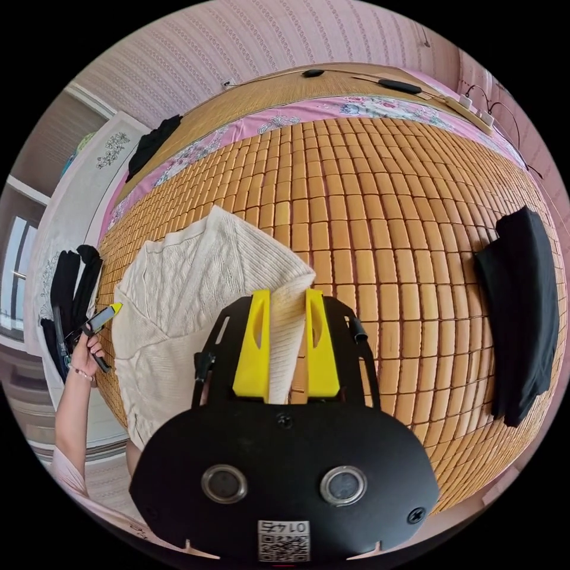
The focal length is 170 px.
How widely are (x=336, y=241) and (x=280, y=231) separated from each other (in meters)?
0.07

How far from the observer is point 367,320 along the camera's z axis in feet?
0.48

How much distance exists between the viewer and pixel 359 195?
17.3 cm

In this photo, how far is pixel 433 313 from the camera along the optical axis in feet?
0.42

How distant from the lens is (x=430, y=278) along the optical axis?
0.13 meters

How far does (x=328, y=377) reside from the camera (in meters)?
0.06

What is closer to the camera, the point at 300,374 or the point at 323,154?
the point at 300,374

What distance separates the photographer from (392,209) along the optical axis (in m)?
0.16

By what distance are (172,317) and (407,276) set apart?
0.32 meters

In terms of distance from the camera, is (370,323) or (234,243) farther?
(234,243)

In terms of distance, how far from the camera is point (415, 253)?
0.14m

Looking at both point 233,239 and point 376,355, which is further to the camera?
point 233,239

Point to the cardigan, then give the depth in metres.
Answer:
(196, 285), 0.211 metres

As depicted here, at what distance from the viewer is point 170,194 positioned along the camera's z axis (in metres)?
0.32

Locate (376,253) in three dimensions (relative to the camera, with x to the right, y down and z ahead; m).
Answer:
(0.095, -0.039, 0.156)

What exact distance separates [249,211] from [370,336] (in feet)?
0.71

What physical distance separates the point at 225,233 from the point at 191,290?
0.304 feet

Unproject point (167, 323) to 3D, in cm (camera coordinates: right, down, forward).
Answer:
(-19.1, 5.3, 22.3)

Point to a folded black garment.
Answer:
(522, 309)
